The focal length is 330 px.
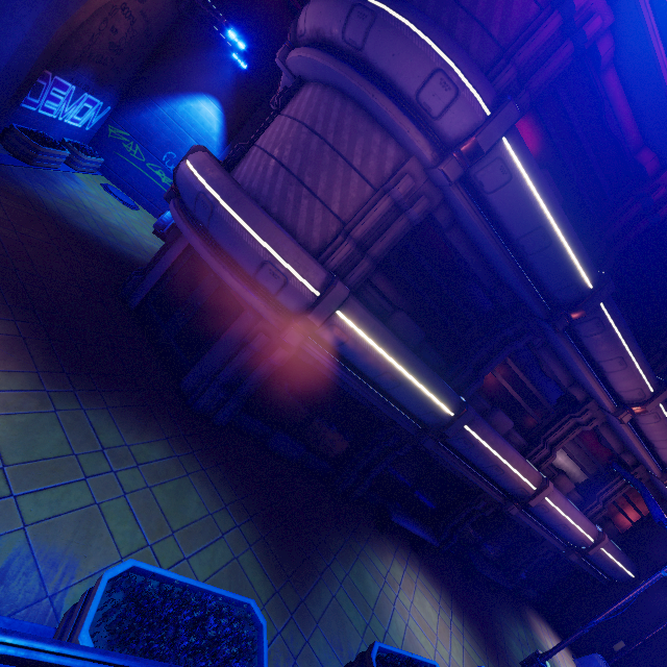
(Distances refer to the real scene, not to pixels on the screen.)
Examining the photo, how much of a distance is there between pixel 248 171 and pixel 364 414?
7296 mm

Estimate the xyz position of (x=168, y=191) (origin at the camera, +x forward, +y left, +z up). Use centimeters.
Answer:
(916, 454, 391)

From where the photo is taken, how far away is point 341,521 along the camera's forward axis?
922 centimetres

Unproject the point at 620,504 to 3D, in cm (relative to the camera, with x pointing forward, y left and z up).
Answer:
(1488, -1281, -765)

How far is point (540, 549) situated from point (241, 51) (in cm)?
2643

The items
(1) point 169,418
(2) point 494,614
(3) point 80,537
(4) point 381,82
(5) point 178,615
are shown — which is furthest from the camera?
(2) point 494,614

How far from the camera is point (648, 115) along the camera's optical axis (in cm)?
777

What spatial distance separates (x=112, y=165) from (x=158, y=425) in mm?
16427

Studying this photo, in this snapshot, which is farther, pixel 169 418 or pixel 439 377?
pixel 439 377

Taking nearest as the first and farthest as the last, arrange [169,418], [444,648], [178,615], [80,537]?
[178,615] → [80,537] → [169,418] → [444,648]

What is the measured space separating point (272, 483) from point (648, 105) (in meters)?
12.5

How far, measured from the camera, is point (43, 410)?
538 centimetres

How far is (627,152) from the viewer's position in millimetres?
8383

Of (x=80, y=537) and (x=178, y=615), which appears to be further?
(x=80, y=537)

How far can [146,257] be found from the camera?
13.2 meters

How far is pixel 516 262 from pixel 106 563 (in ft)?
31.3

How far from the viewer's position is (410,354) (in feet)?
26.8

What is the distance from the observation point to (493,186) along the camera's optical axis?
6.96 m

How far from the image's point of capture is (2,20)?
9.29 meters

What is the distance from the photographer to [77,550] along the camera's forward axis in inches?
169

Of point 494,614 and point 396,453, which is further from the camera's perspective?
point 494,614

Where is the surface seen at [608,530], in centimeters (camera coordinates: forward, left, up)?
(1477, -1216, -874)

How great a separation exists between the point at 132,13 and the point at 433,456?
19.5 meters
